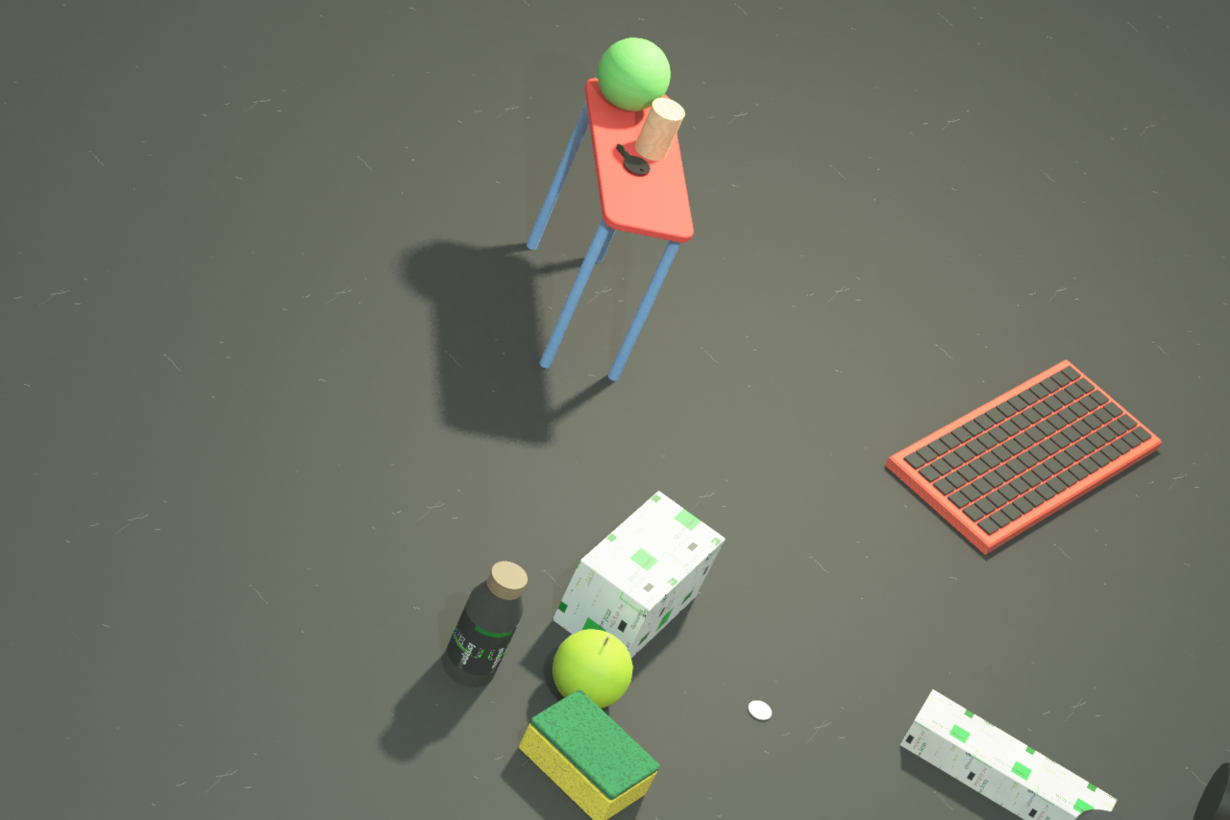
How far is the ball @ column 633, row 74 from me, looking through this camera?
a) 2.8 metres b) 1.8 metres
a) 2.8 metres

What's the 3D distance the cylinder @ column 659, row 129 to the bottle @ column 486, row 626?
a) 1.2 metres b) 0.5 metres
b) 0.5 metres

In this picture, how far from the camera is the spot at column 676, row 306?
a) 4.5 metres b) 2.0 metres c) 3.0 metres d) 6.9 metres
c) 3.0 metres

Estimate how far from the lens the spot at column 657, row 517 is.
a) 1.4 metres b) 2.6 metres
b) 2.6 metres

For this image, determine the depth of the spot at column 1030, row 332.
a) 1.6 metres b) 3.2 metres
b) 3.2 metres

